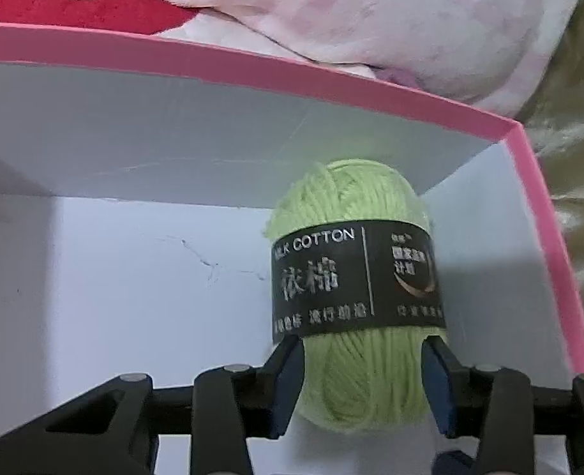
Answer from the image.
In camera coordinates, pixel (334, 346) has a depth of 170 mm.
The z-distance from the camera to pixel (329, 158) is 201 mm.
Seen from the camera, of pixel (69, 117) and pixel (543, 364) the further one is pixel (543, 364).
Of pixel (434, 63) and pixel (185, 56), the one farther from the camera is pixel (434, 63).
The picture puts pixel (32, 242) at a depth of 196 mm.
